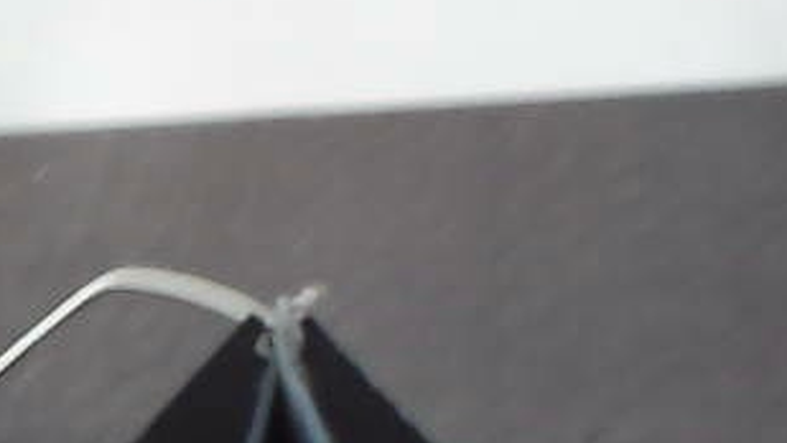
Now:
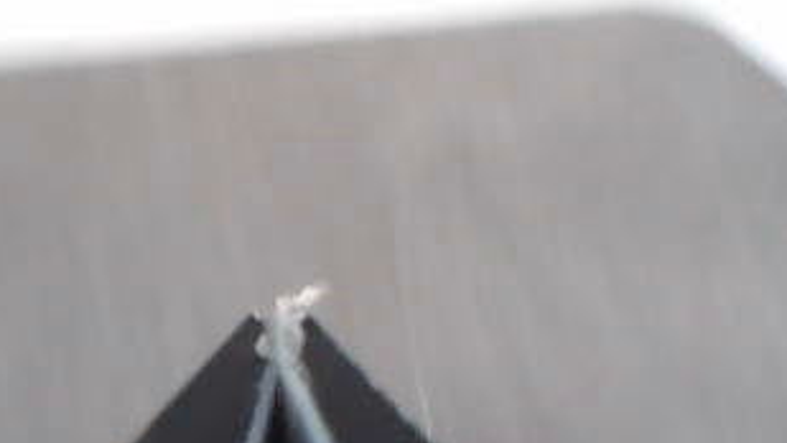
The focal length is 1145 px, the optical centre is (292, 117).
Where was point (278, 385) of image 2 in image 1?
on the gripper
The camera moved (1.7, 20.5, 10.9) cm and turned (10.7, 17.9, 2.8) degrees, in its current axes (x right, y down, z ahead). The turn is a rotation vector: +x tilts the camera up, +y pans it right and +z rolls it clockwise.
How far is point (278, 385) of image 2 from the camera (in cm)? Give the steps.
Same point in image 1: it moves with the camera, so can't triangulate
Depth by eye ≈ 11.1 cm
